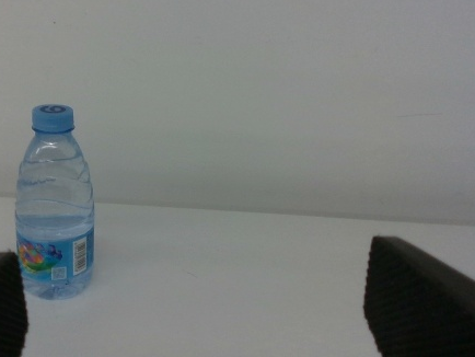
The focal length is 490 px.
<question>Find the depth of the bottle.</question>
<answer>The depth is 41.7 centimetres.</answer>
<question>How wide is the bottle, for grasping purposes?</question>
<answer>Maybe 6.6 centimetres.</answer>
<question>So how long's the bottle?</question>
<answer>I make the bottle about 16.7 centimetres.</answer>
